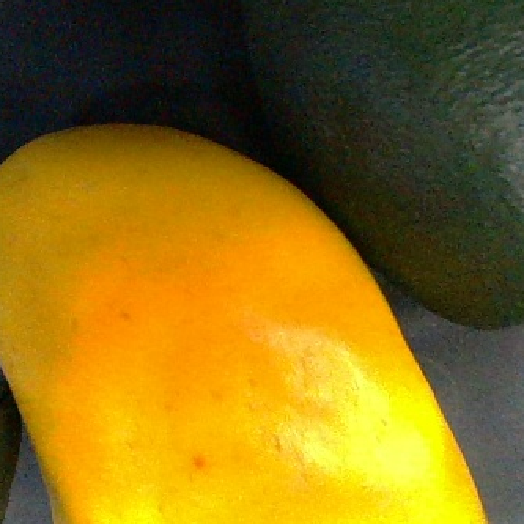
- the mango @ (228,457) left/right from fingers: Left 0.006 m
- distance from camera to the mango: 0.075 m
